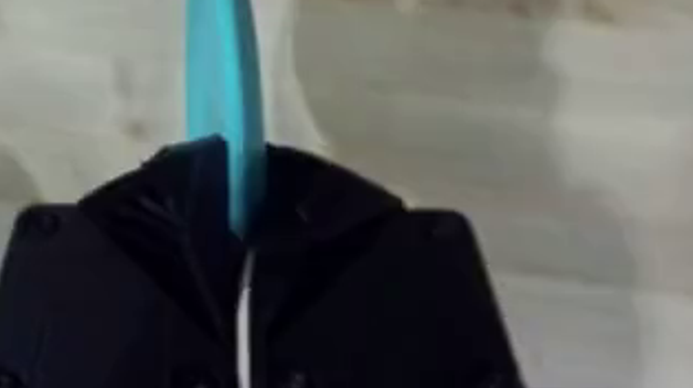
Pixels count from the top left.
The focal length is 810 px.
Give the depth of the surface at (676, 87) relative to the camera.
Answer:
Its depth is about 0.434 metres.
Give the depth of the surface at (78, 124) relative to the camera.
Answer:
Its depth is about 0.445 metres.
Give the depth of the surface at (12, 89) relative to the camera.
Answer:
Its depth is about 0.440 metres.
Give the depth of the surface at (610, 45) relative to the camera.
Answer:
Its depth is about 0.429 metres.
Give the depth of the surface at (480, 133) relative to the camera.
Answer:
Its depth is about 0.442 metres.
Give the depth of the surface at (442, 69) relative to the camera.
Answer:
Its depth is about 0.434 metres.
